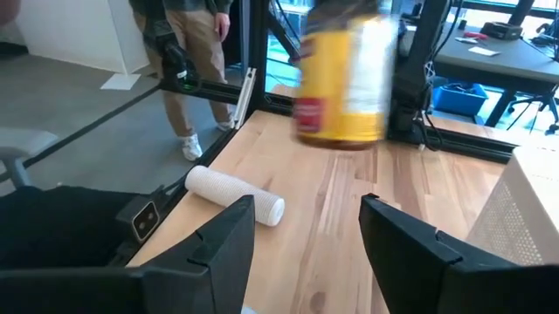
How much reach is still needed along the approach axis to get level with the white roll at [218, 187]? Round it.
30 centimetres

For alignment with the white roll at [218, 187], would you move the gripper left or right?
left

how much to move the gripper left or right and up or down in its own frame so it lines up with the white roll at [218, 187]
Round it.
11 centimetres to the left / 14 centimetres down

